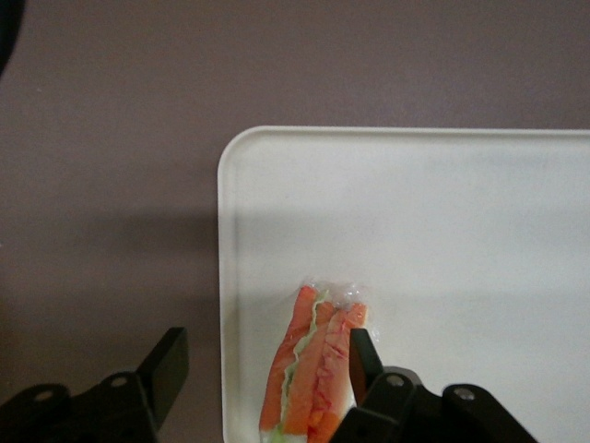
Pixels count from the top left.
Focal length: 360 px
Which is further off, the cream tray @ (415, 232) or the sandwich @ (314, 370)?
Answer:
The cream tray
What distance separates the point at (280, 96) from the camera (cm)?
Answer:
25.1 cm
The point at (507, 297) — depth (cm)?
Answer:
26.2 cm
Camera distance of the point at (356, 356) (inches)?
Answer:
5.2 in
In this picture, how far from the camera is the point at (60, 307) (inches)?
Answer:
10.9 in
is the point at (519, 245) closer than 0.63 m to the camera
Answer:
Yes
